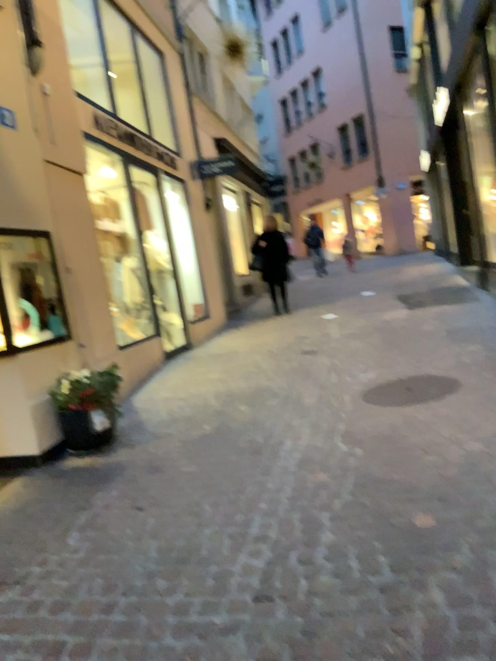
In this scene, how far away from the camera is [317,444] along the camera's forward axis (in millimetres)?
3502

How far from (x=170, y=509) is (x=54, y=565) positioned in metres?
0.63

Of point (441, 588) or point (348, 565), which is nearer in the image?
point (441, 588)

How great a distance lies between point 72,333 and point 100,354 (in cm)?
37

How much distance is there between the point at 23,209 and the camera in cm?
427

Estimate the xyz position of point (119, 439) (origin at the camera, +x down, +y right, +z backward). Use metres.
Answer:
(0.88, -0.97, -4.20)

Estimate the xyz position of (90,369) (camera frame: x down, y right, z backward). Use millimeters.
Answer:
(362, -1232, -4367)

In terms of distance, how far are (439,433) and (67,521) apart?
215cm

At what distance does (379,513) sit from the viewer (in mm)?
2496

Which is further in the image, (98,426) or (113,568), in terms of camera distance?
(98,426)

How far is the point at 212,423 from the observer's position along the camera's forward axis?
168 inches

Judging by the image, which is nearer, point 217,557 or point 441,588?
point 441,588

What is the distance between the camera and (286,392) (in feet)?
15.7

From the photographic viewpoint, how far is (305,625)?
1905 mm

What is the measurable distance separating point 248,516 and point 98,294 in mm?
2891

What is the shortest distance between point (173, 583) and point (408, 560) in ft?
3.12

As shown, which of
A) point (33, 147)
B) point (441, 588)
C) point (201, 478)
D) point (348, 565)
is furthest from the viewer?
point (33, 147)

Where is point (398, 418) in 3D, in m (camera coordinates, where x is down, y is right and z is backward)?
(0.62, 0.99, -3.64)

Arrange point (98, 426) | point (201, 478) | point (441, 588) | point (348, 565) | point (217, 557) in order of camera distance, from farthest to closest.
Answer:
point (98, 426), point (201, 478), point (217, 557), point (348, 565), point (441, 588)

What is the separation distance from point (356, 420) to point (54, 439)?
2.19 metres

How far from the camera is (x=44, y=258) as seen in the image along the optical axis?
445 cm

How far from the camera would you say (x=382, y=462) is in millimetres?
3025

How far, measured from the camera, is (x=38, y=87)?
14.7 feet
